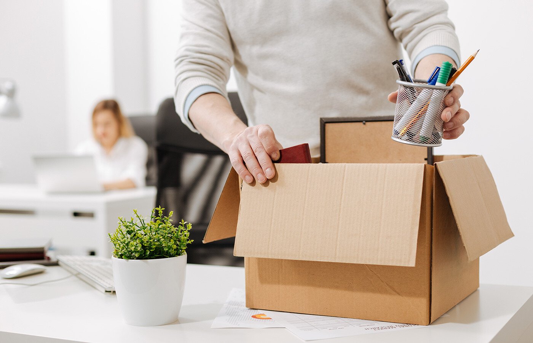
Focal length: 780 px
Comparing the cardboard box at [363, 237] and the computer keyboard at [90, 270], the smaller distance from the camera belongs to the cardboard box.
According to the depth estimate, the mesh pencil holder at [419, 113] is 1.3m from the camera.
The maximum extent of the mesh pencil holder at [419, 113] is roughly 0.1m.
